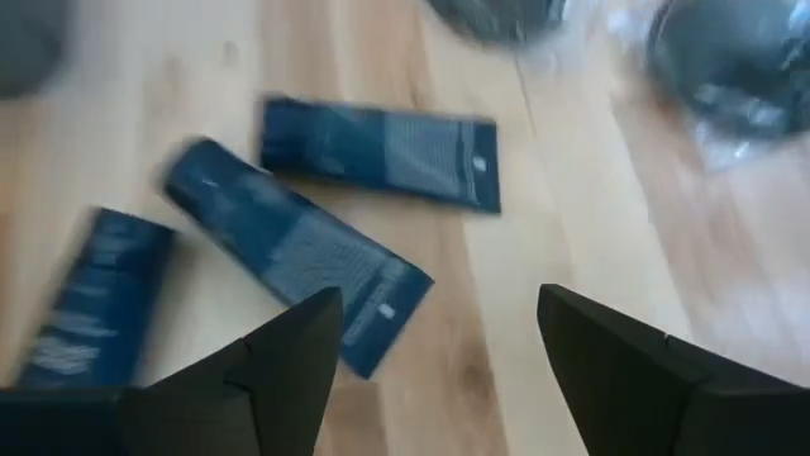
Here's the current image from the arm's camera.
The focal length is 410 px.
- How far do I shift left or right to line up with the tubes at (x=298, y=253) (mm)?
- Left: 53 mm
